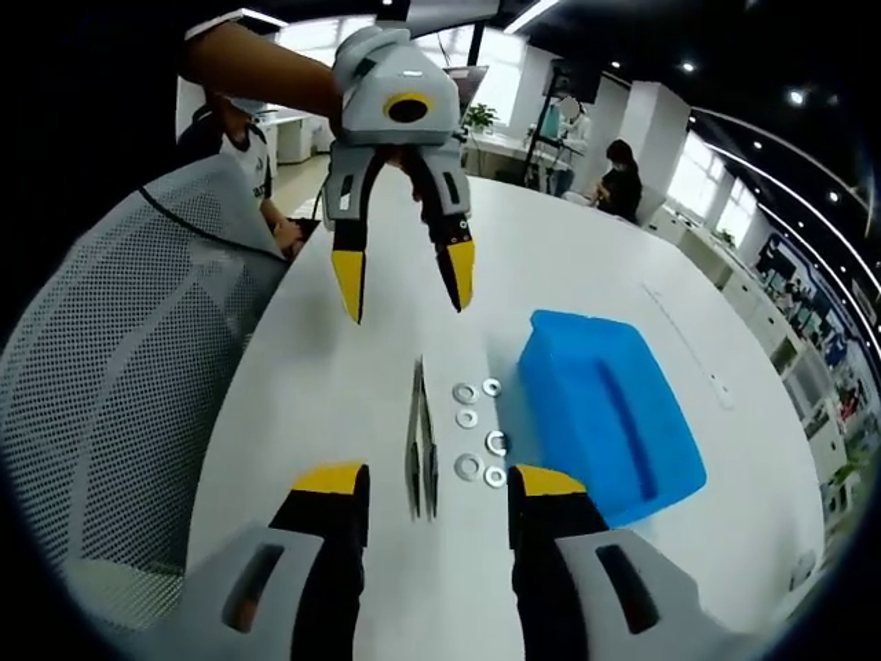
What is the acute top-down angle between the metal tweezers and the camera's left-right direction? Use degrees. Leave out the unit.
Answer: 88
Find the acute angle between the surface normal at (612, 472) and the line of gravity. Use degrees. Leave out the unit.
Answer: 0
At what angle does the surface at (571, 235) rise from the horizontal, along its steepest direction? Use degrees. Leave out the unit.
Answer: 0
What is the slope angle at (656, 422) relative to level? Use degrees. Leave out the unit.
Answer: 85
